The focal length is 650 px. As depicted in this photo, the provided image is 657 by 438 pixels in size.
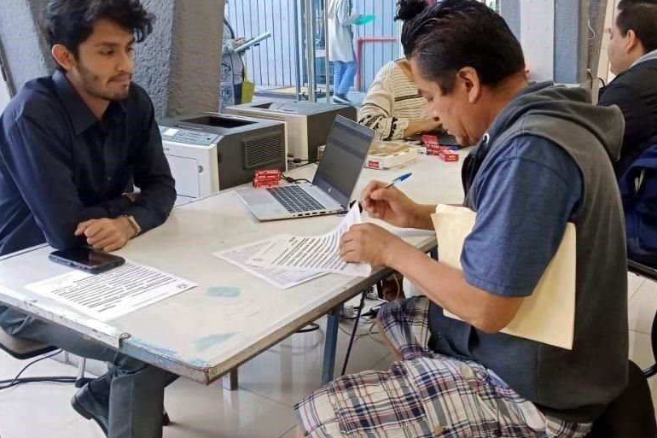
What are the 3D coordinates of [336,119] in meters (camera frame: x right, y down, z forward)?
(0.03, -0.30, 2.01)

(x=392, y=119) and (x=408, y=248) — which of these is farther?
(x=392, y=119)

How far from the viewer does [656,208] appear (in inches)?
78.7

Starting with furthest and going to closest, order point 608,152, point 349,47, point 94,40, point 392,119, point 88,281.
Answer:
point 349,47 > point 392,119 > point 94,40 > point 88,281 > point 608,152

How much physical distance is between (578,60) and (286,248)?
340cm

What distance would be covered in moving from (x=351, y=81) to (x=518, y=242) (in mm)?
6149

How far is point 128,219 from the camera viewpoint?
5.43 ft

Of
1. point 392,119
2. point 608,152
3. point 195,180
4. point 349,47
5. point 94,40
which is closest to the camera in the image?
point 608,152

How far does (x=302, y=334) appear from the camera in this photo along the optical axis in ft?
8.95

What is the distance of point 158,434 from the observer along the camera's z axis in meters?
1.51

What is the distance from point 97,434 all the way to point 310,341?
894 millimetres

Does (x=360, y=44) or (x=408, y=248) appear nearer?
(x=408, y=248)

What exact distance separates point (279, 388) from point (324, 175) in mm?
798

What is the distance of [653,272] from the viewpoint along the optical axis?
6.54 feet

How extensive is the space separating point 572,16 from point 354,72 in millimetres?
3100

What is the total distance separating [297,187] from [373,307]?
1.00 metres

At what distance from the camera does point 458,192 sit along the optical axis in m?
1.99

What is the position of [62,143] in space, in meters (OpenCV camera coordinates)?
(-0.67, -0.19, 1.66)

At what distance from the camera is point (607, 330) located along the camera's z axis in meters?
1.15

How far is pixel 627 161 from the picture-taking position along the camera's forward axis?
2320 millimetres

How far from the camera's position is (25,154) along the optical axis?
62.3 inches

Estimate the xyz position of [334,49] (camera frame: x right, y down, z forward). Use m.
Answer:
(0.07, -1.74, 6.67)
